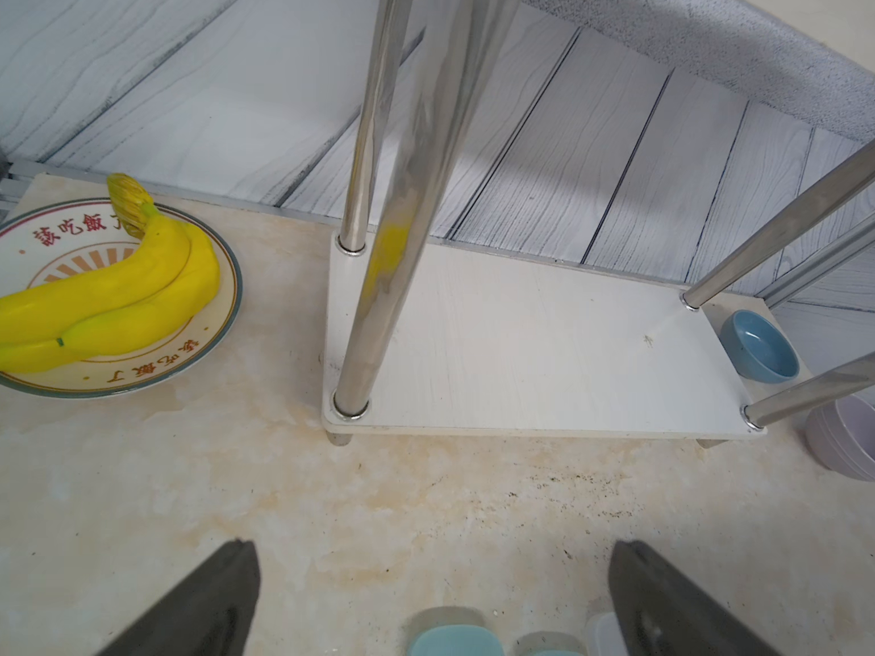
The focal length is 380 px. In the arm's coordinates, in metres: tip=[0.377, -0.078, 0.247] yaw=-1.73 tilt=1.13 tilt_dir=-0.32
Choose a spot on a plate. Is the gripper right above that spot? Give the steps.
Plate: at (70, 238)
Where the gripper would land: (319, 605)
Error right in the image ≈ -0.260 m
Error up in the image ≈ 0.251 m
Image right, in the arm's axes = (cos(yaw), sin(yaw)) = (cos(-1.73), sin(-1.73)) = (-0.159, -0.987)
Image up, in the arm's axes = (-sin(yaw), cos(yaw)) = (0.987, -0.159)
Move = error right * image right + error up * image up = -0.260 * (-0.159, -0.987) + 0.251 * (0.987, -0.159) = (0.289, 0.217) m
New position = tip + move = (0.377, -0.078) + (0.289, 0.217) = (0.666, 0.139) m
Distance to move = sqrt(0.289^2 + 0.217^2) = 0.361 m
Lined up (within 0.02 m)? 0.361 >= 0.02, so no
